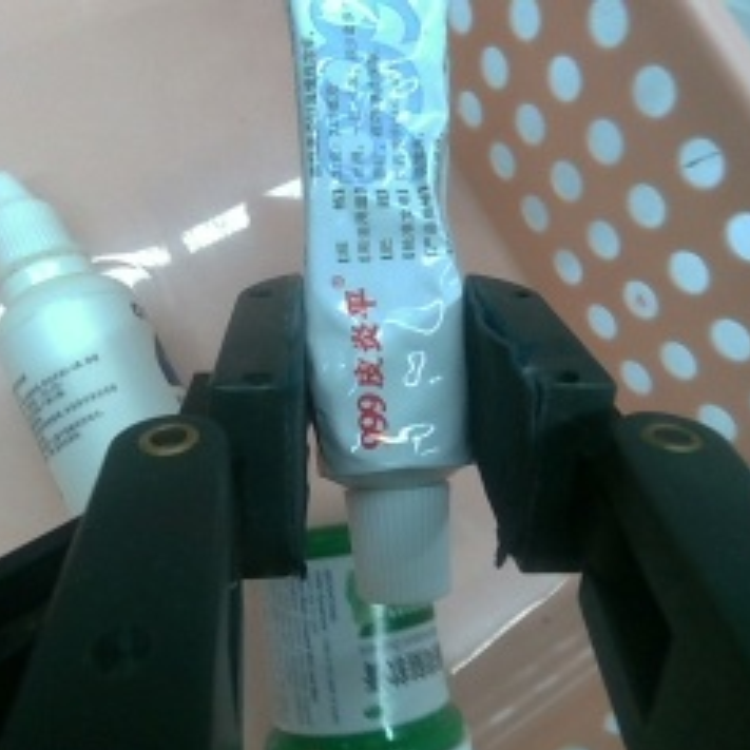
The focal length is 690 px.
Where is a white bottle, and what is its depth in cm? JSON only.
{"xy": [74, 340], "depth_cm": 13.3}
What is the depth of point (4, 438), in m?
0.155
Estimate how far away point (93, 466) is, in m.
0.131
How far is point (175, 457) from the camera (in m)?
0.069
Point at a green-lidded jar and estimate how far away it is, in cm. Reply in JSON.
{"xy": [365, 704], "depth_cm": 12.0}
